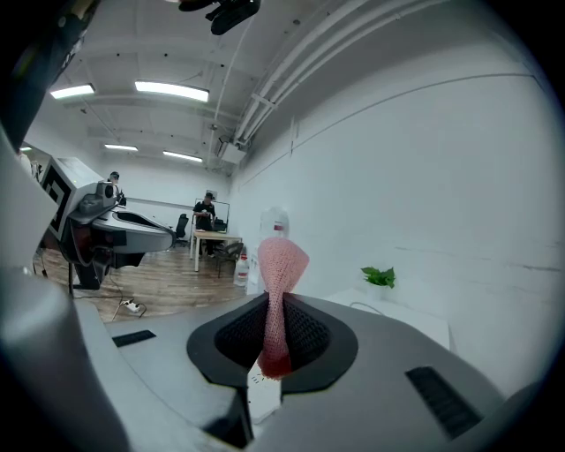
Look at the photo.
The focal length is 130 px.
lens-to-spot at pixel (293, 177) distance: 1.6 m
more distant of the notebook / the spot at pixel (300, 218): Notebook not found
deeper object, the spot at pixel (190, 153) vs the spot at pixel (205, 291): The spot at pixel (190, 153)
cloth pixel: (282, 260)
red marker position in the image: Not in frame
